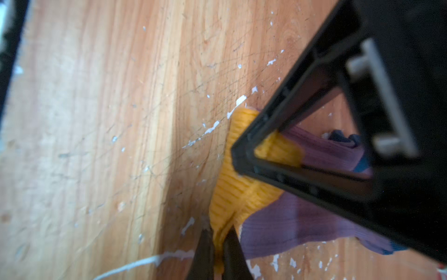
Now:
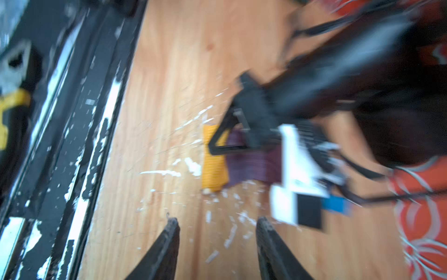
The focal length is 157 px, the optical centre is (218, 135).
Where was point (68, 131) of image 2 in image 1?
out of view
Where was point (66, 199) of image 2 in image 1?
out of view
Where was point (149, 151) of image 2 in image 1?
[117, 215]
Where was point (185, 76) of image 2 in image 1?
[205, 11]
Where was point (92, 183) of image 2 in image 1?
out of view
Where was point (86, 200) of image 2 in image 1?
out of view
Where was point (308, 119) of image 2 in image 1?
moved
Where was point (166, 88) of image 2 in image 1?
[158, 37]
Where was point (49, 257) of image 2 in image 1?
out of view
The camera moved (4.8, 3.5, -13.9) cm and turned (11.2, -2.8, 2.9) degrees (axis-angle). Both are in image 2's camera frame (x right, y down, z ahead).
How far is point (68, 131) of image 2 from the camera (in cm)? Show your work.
In image 1: out of view, so can't triangulate
Depth ≈ 18.2 cm
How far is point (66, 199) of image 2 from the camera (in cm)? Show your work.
In image 1: out of view, so can't triangulate
Depth ≈ 16.9 cm
